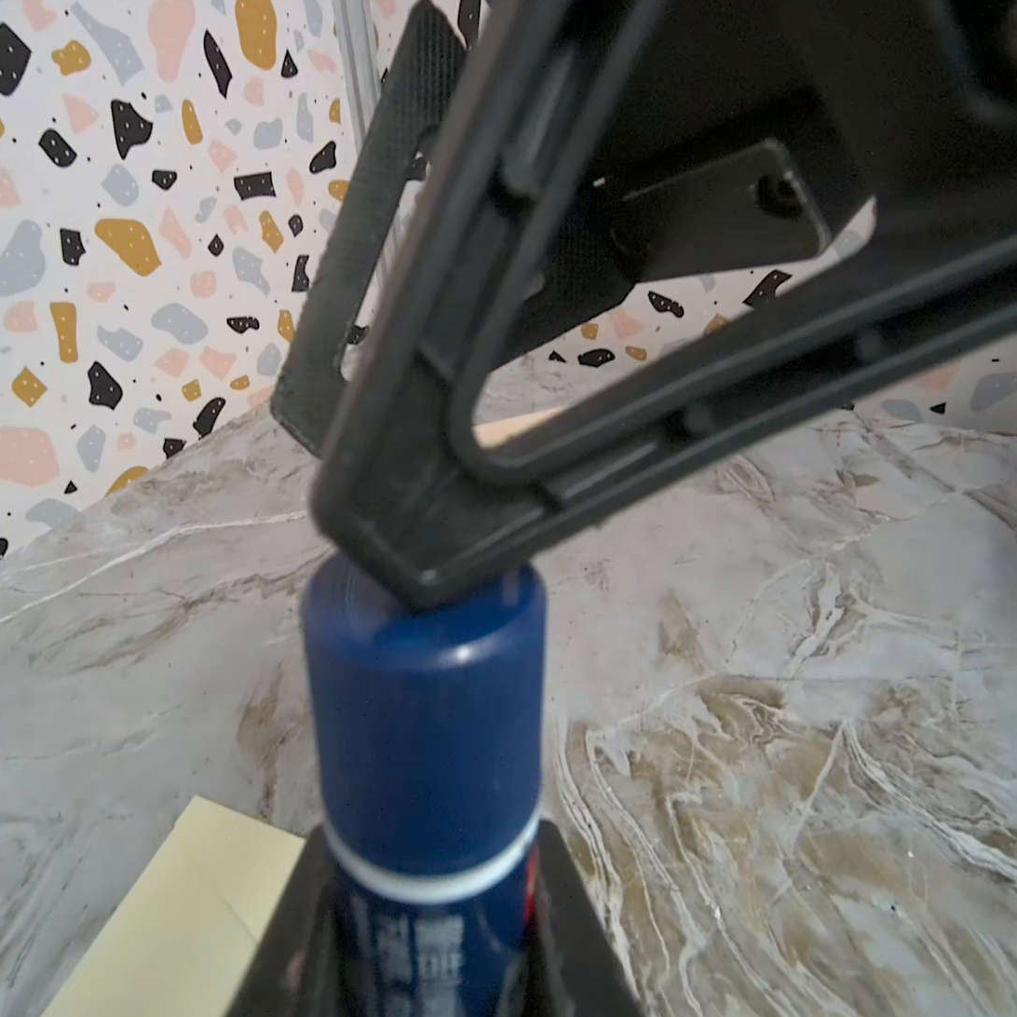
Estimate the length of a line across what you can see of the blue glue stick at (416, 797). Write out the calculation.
True size ≈ 2.3 cm
Edges: (324, 794), (539, 802)
Size in the image = √((539 − 324)² + (802 − 794)²) = 215 px
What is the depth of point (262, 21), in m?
0.64
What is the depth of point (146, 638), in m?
0.44
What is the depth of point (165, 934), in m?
0.28
